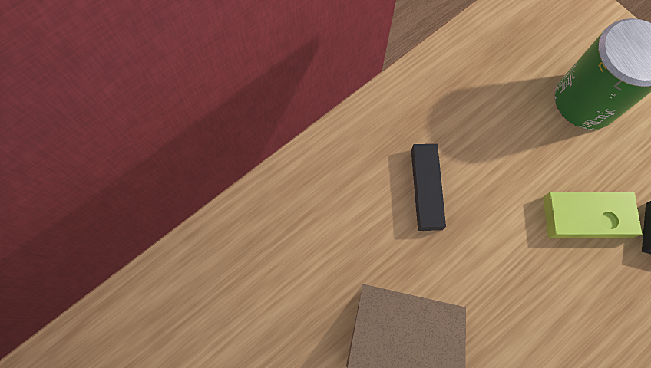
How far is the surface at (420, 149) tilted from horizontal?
0 deg.
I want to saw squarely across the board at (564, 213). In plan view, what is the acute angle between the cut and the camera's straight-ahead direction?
0 deg.
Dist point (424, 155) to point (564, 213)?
6.1 inches.
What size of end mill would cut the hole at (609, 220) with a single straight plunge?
0.7 inches.
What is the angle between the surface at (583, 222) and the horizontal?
0 deg.
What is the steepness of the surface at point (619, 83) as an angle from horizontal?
89 deg.
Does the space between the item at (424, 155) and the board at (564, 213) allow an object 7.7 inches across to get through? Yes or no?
No.
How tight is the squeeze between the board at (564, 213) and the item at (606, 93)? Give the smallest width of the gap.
3.0 inches.
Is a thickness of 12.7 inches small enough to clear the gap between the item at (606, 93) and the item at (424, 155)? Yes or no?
No.
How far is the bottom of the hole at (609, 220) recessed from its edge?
0.2 inches.
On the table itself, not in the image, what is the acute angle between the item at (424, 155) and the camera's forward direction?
1 deg.
